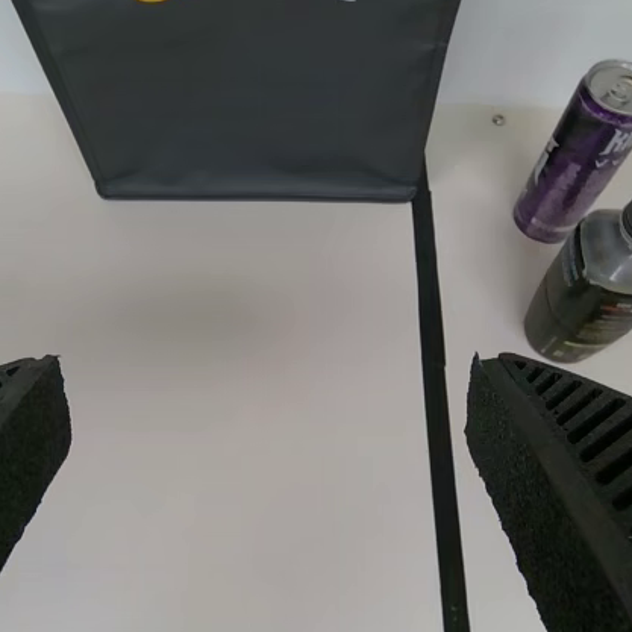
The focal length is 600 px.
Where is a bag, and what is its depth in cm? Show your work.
Pixel: (255, 99)
Edge pixels: (52, 87), (437, 87)
Span in the image = 437 - 52 = 385 px
True span ≈ 28.9 cm
Depth = focal length · true span / span in the image = 600 · 28.9 / 385 = 45.0 cm
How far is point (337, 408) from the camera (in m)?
0.462
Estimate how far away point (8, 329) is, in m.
0.486
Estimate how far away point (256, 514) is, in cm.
42.7
